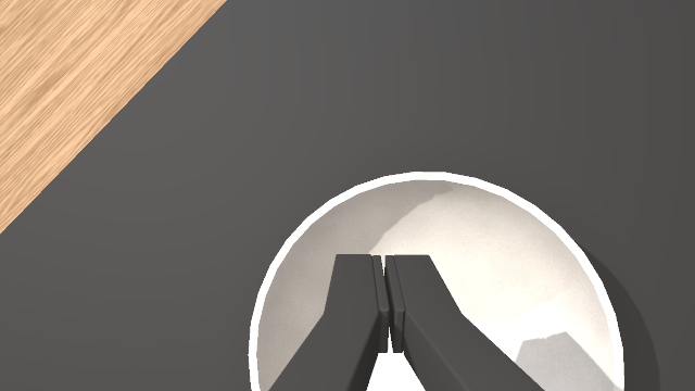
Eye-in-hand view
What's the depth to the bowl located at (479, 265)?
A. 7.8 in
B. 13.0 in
A
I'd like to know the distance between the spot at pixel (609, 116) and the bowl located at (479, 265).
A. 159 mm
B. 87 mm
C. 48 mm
B
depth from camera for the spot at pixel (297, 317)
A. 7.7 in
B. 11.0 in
A
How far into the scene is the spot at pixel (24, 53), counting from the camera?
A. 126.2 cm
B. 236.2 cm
A
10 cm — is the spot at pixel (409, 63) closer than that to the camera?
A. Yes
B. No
B
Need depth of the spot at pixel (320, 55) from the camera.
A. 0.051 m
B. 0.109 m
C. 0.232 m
C
